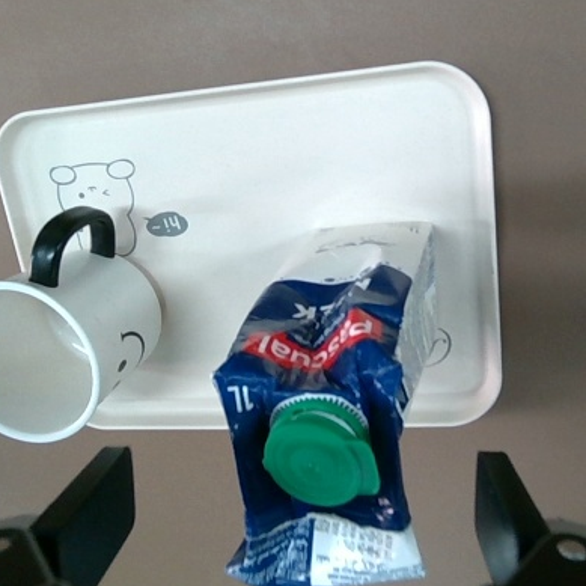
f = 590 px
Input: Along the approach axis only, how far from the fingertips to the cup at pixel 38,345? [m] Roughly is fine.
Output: 0.21
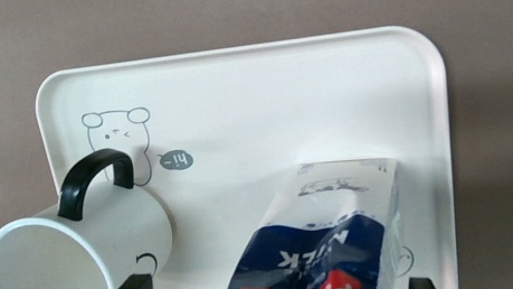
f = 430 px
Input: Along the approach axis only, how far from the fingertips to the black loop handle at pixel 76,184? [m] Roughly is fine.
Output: 0.11
